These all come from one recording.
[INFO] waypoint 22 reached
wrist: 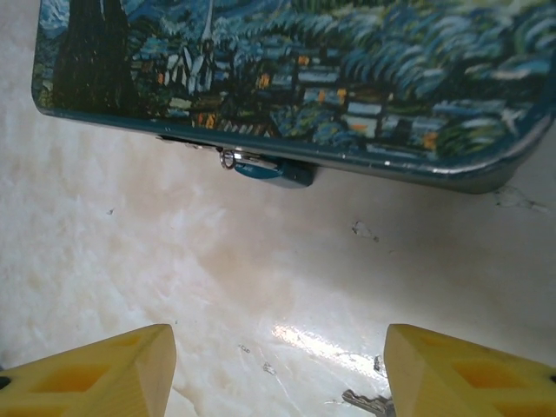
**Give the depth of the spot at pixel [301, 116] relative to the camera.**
The photo places the spot at pixel [301, 116] at a depth of 70 mm.

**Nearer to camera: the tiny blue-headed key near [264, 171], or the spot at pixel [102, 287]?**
Comparing how far the tiny blue-headed key near [264, 171] and the spot at pixel [102, 287] are from the camera, the nearer is the tiny blue-headed key near [264, 171].

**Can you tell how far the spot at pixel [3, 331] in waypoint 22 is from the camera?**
Along the camera's viewing axis, the spot at pixel [3, 331] in waypoint 22 is 329 mm out.

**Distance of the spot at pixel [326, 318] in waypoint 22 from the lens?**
The camera sees the spot at pixel [326, 318] in waypoint 22 at a depth of 147 mm.

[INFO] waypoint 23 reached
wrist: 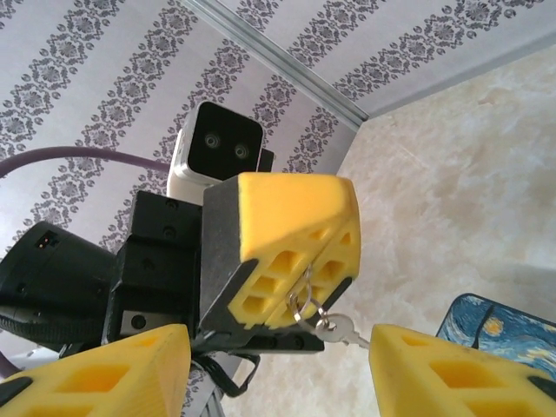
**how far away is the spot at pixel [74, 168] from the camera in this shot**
Seen from the camera, the spot at pixel [74, 168] lies at a depth of 671 mm.

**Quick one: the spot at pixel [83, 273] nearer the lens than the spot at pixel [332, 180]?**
No.

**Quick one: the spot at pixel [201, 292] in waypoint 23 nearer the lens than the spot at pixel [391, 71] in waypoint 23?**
Yes.

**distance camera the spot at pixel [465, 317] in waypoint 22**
Looking through the camera, the spot at pixel [465, 317] in waypoint 22 is about 118 mm away.

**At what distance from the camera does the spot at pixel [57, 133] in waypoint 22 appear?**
From the lens, the spot at pixel [57, 133] in waypoint 22 is about 279 mm away.

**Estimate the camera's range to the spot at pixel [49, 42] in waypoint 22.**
From the lens, the spot at pixel [49, 42] in waypoint 22 is about 131 mm away.

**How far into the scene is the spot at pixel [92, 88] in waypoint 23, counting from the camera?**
In camera coordinates, the spot at pixel [92, 88] in waypoint 23 has a depth of 680 mm.

